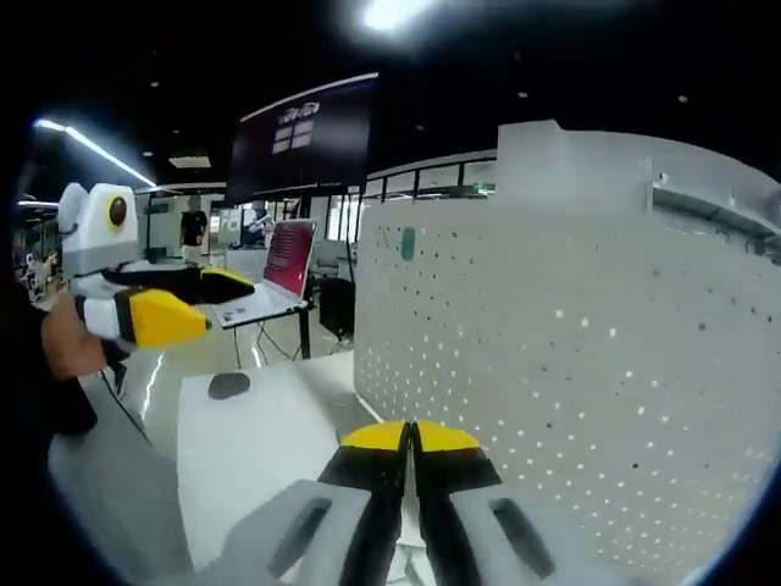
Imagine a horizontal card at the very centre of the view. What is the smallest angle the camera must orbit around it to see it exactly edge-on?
about 13°

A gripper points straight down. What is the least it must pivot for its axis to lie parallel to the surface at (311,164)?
about 1°

